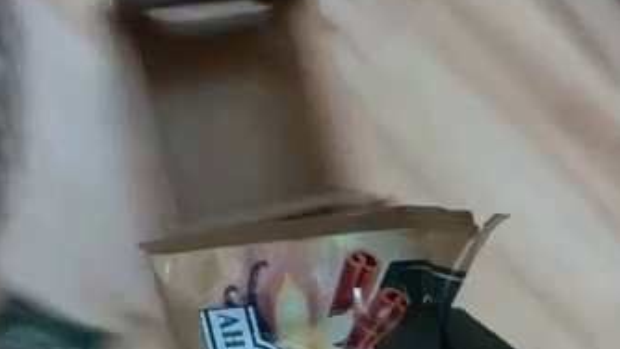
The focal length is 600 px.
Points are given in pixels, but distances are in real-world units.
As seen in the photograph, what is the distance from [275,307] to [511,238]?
205 millimetres

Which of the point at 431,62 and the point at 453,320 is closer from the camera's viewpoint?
the point at 453,320

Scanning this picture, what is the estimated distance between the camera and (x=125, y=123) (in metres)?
0.260

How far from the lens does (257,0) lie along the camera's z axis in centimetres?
24.1

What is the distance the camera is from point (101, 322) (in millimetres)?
242

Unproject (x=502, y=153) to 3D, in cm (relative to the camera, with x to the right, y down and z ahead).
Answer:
(9.8, -1.1, 30.0)

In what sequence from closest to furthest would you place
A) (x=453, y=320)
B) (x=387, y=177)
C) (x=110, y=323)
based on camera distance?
(x=453, y=320)
(x=110, y=323)
(x=387, y=177)

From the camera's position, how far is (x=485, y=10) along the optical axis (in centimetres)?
31.3

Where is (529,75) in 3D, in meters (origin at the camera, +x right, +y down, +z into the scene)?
(0.116, -0.052, 0.312)

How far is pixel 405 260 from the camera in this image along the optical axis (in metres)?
0.110

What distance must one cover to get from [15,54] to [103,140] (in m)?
0.046

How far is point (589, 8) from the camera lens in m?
0.330

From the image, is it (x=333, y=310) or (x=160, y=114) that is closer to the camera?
(x=333, y=310)

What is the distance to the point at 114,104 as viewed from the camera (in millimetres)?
260

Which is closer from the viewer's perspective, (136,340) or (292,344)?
(292,344)

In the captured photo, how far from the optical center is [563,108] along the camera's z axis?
0.313 meters

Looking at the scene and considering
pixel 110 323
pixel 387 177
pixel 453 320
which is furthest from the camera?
pixel 387 177

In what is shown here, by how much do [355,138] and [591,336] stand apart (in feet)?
0.522

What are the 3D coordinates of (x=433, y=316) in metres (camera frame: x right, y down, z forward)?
(0.021, 0.024, 0.097)

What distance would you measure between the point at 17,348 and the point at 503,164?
0.746 ft

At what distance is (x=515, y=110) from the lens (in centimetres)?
30.6

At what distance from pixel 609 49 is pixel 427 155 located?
0.133 meters

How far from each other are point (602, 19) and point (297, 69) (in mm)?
196
